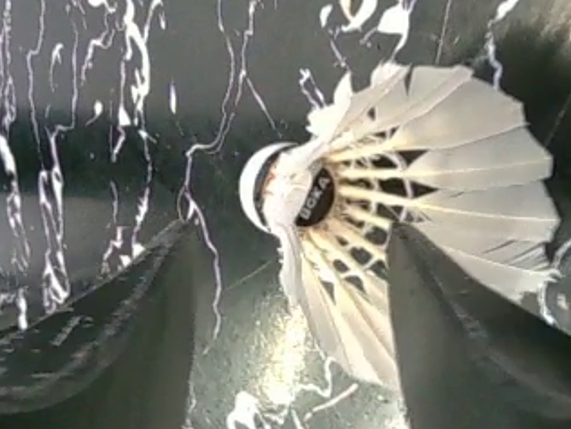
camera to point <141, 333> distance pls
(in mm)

Close to 93 millimeters.

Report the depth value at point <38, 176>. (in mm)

It's 371 millimeters away.

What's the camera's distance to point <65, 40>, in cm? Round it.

Maybe 31 centimeters.

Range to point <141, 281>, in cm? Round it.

I'd say 11 centimeters.

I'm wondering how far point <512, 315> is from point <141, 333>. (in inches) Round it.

Somewhere around 2 inches.

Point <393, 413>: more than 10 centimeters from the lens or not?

no

